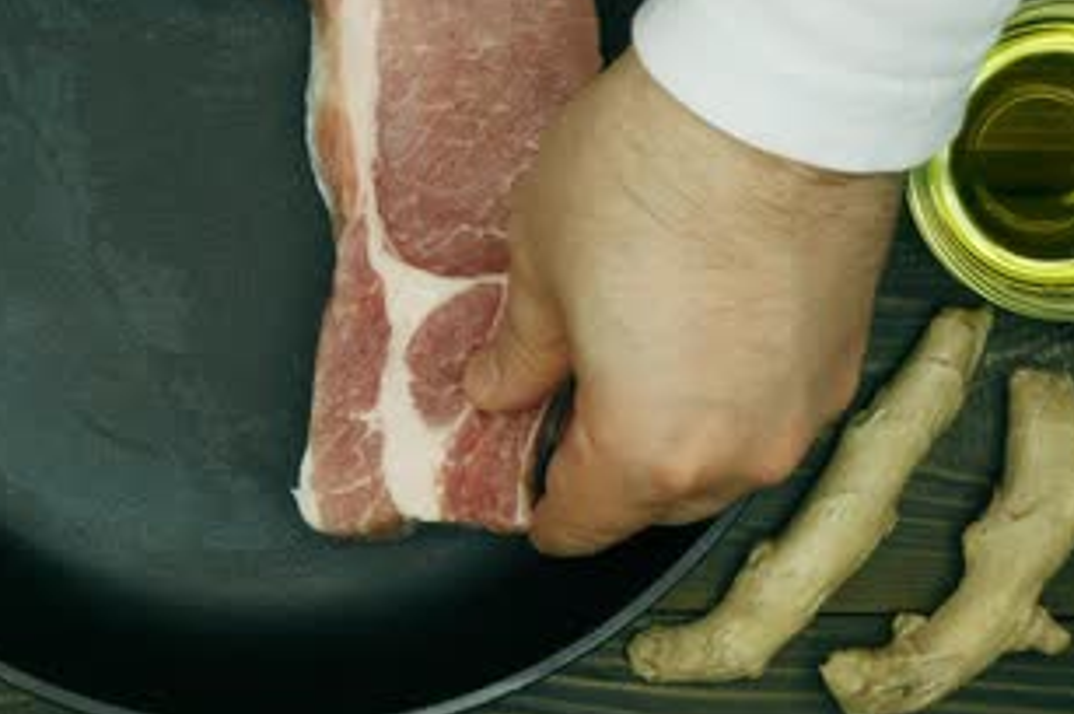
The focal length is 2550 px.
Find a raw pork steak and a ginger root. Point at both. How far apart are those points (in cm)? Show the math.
Raw pork steak: at (432, 162), depth ≈ 59.9 cm
Ginger root: at (827, 519), depth ≈ 60.1 cm
Difference in the image plane ≈ 12.6 cm
Depth difference = 60.1 − 59.9 = 0.2 cm
Distance = √(difference in the image plane² + depth difference²) = √(12.6² + 0.2²) = 12.6 cm
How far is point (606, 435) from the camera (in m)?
0.497
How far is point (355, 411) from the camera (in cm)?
60.0
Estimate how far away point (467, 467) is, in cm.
59.3
